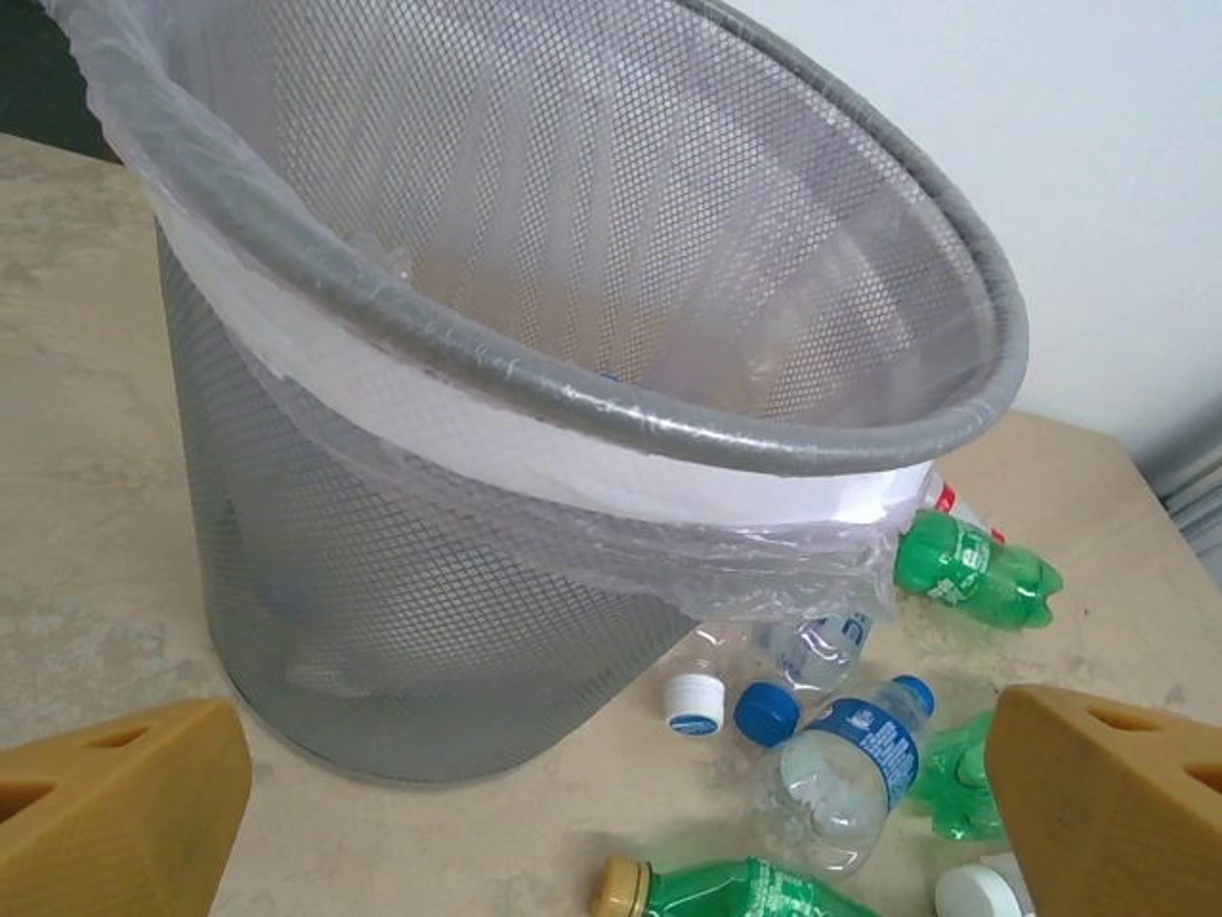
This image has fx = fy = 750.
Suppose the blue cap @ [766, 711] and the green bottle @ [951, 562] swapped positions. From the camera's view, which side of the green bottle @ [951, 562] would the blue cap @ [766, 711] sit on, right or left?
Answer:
right
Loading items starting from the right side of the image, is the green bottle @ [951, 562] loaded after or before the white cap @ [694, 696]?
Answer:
before
